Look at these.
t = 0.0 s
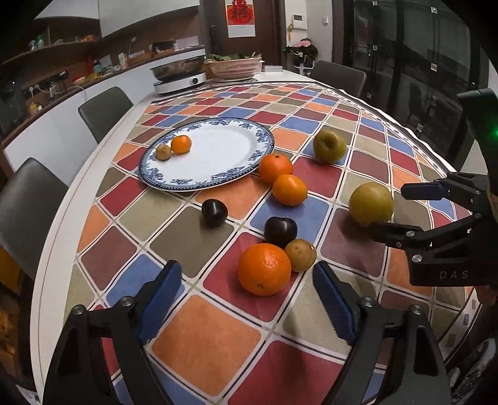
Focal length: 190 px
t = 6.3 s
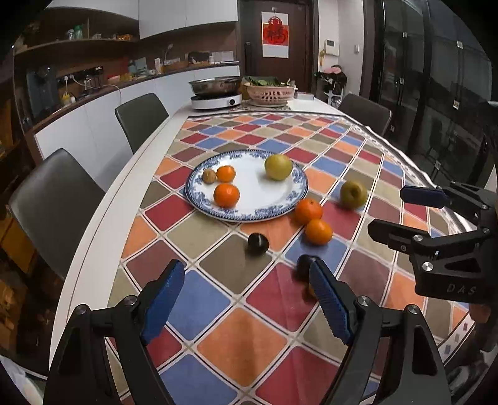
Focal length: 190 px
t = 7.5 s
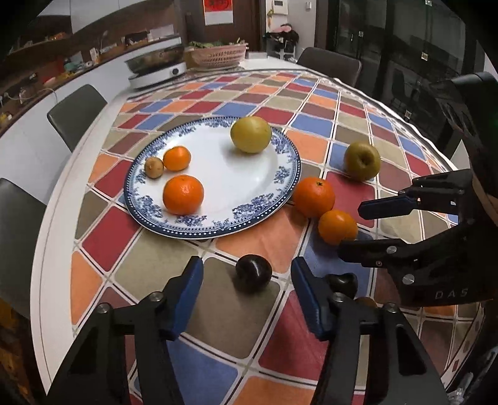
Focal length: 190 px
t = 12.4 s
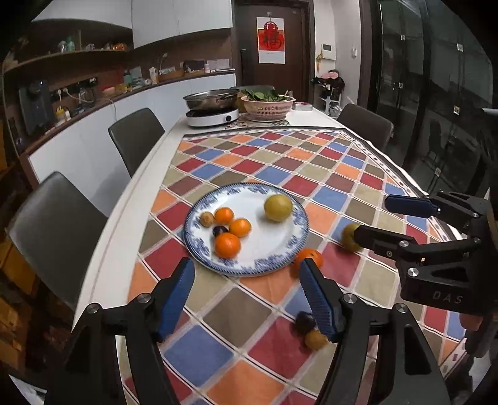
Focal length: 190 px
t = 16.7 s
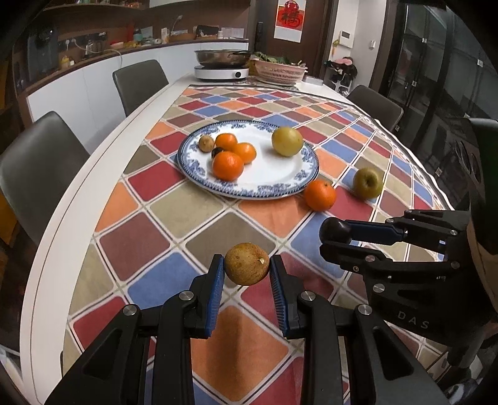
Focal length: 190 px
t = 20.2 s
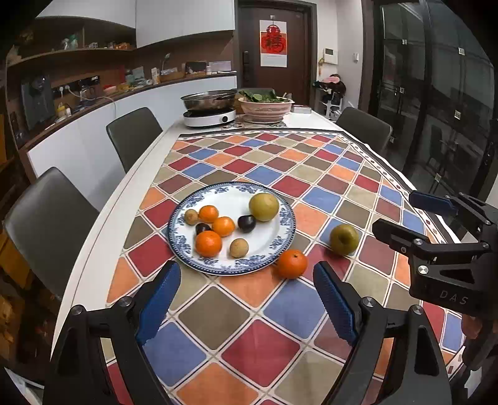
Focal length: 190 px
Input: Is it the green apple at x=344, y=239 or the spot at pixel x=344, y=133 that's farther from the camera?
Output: the spot at pixel x=344, y=133
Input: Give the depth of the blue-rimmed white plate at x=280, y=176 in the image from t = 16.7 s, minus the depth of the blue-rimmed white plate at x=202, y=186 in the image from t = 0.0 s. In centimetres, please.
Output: 4.7 centimeters
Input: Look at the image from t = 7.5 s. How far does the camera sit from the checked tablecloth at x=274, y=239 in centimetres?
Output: approx. 16.7 centimeters
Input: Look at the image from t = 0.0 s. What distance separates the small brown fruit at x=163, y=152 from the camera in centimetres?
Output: approx. 26.9 centimeters
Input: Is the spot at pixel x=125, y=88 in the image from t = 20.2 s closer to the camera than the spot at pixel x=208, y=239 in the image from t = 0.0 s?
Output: no
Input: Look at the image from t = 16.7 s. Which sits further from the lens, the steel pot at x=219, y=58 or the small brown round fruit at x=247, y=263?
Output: the steel pot
